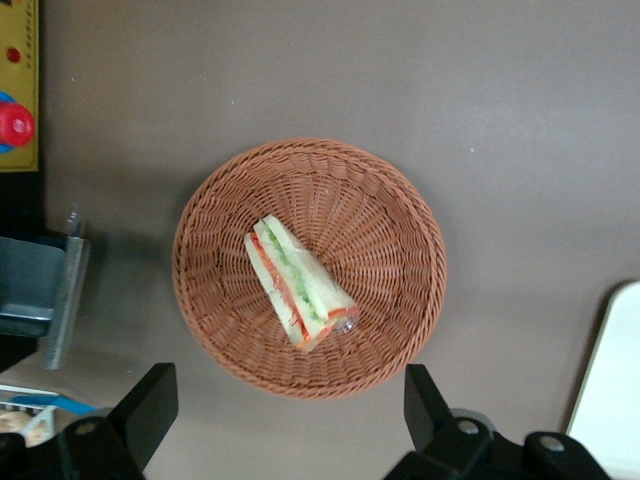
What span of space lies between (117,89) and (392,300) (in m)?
0.394

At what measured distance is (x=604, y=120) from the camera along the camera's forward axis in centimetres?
40.6

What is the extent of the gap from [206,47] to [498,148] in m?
0.334

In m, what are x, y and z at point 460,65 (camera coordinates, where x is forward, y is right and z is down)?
(0.402, 0.144, -0.187)

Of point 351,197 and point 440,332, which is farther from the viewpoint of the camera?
point 440,332

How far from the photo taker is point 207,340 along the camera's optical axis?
44.1cm

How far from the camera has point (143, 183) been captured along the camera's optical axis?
45.6cm

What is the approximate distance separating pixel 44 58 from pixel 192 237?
260 millimetres

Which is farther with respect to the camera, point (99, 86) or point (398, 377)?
point (398, 377)

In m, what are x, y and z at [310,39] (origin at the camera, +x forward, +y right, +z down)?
(0.406, -0.013, -0.216)

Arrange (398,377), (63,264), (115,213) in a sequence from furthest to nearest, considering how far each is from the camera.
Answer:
1. (398,377)
2. (115,213)
3. (63,264)

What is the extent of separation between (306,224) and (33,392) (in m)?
0.458

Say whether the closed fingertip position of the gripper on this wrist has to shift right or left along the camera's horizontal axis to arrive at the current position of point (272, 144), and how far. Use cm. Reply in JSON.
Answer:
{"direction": "left", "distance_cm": 3.7}

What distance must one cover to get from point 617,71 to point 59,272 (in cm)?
61.7

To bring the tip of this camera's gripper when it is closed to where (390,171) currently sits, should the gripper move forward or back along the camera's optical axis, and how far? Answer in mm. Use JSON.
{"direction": "forward", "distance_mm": 215}

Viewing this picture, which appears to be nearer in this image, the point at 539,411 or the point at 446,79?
the point at 446,79

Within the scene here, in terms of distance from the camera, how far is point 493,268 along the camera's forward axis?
1.490 ft

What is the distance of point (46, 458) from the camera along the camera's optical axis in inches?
3.93

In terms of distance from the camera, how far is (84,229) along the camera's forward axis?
0.476m

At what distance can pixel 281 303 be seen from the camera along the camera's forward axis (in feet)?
1.218

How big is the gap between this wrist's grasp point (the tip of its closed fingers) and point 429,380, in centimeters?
5.8

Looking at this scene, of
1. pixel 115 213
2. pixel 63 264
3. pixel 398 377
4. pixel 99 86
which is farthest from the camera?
pixel 398 377

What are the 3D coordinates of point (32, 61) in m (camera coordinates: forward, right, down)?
(0.403, -0.302, -0.191)

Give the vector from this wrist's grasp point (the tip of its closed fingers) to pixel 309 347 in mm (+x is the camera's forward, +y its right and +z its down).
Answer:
(188, 0, 40)

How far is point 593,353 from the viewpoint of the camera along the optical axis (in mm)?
467

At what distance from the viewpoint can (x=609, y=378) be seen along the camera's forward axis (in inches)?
18.69

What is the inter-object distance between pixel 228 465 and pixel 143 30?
22.36 inches
